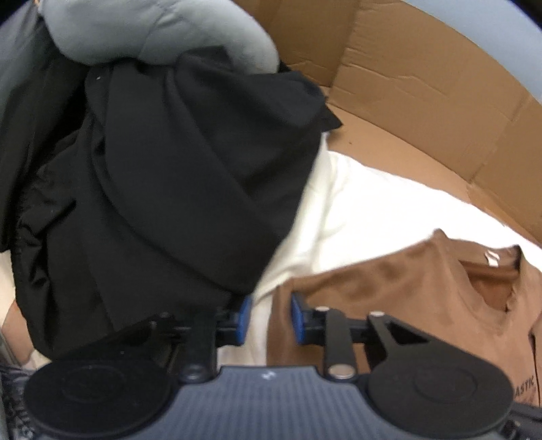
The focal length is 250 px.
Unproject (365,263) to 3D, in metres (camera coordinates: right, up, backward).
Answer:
(0.076, -0.021, -0.180)

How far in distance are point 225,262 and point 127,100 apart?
11.3 centimetres

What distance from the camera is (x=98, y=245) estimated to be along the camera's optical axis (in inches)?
4.52

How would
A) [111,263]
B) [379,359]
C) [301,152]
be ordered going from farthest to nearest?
[301,152] → [111,263] → [379,359]

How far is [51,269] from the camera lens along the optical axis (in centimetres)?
11.4

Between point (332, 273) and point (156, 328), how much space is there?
0.405ft

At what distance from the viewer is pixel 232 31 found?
0.427 feet

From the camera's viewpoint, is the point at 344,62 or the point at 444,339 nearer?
the point at 444,339

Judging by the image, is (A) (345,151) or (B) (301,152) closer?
(B) (301,152)

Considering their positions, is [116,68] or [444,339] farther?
[444,339]

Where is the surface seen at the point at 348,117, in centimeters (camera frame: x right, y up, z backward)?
(12.6, 18.1, -33.7)

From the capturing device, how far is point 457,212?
9.43 inches

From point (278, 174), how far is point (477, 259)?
23.7 cm

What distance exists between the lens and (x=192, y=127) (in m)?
0.12

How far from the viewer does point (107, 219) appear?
0.12m

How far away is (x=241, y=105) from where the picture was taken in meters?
0.13

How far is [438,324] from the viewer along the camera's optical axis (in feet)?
0.54

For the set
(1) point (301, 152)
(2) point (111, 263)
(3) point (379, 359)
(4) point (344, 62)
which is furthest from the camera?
(4) point (344, 62)

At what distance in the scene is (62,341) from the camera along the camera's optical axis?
0.359ft

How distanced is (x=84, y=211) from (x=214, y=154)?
3.22 inches

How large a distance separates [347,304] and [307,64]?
34.0cm

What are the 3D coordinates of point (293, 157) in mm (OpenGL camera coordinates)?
(17, 47, -145)

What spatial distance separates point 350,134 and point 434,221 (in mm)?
167
